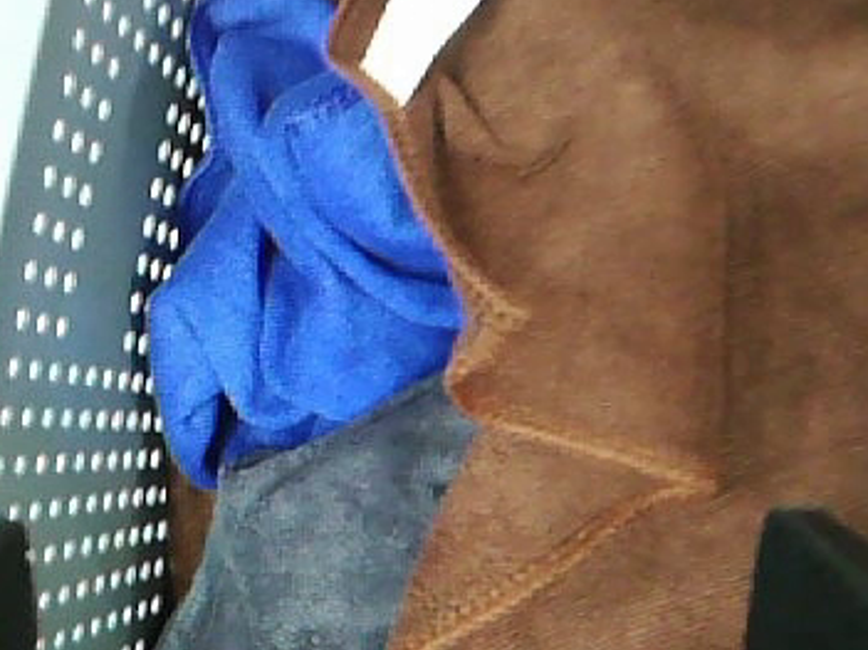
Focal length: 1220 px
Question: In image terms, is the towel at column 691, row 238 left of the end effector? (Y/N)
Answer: N

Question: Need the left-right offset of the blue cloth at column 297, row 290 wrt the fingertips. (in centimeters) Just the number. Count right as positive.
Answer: -2.1

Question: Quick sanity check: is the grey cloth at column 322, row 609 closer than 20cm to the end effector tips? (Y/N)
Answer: Y

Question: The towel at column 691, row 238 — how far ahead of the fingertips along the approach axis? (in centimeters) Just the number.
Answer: 13.9

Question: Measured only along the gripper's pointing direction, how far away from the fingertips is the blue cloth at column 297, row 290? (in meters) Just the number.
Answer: 0.190

